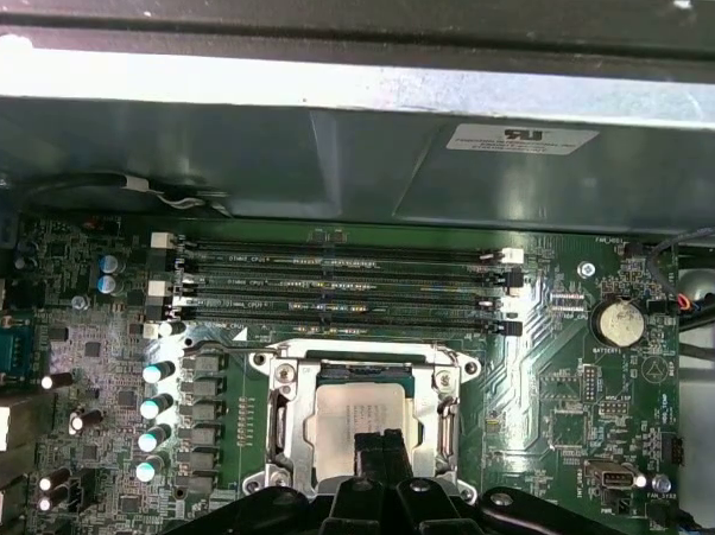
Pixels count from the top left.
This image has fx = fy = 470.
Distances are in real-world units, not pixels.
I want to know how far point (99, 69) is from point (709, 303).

It comes to 26.5 cm.

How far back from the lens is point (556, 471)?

Maybe 21.0 cm.

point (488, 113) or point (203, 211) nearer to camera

Point (488, 113) is closer to the camera.

